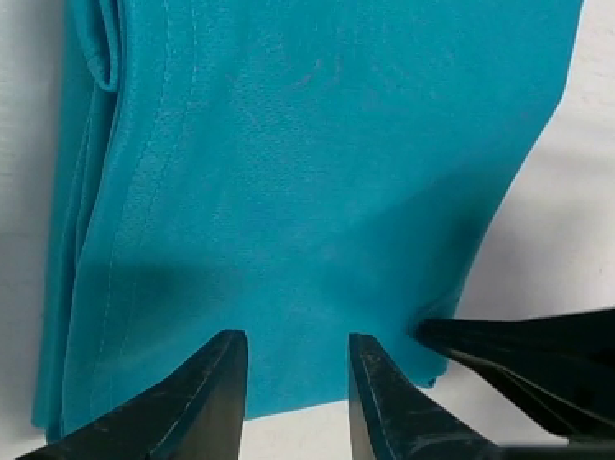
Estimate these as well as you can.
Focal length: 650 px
* **point 471,381 distance from viewpoint:** 36.8 cm
* **point 114,288 distance from viewpoint:** 18.8 cm
* **point 328,202 distance from viewpoint:** 23.0 cm
